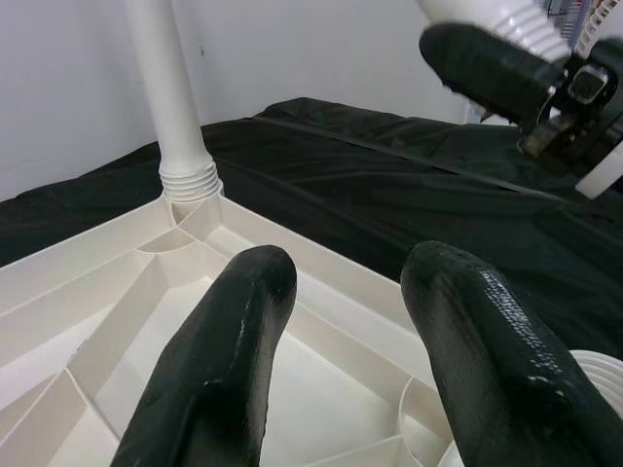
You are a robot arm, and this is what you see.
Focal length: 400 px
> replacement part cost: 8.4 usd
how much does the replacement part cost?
8.4 usd
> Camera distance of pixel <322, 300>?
12.4 inches
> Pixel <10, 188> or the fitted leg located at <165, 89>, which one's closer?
The fitted leg located at <165, 89>
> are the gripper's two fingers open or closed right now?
open, with nothing between them
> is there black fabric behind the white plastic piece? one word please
yes
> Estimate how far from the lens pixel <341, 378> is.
10.5 inches
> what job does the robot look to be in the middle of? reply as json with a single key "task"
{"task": "putting together a white plastic table or stool by fitting legs into its upturned top"}
